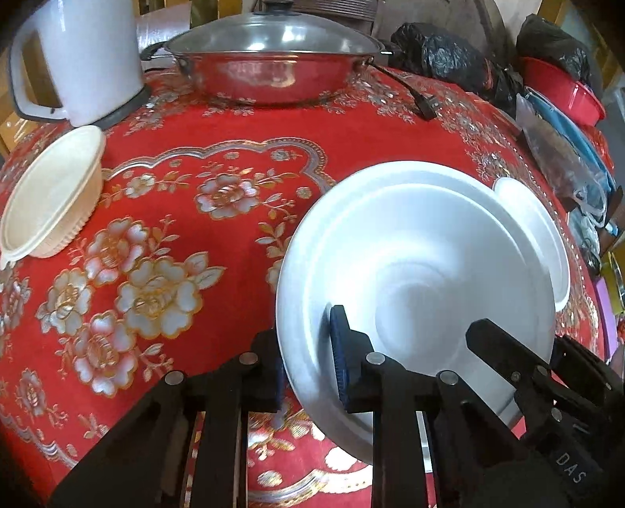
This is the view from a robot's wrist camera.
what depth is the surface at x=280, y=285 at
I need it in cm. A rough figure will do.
10 cm
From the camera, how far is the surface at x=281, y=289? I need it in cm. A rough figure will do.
9 cm
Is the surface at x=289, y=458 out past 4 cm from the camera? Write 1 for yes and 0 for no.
1
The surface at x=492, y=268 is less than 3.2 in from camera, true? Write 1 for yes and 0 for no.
0
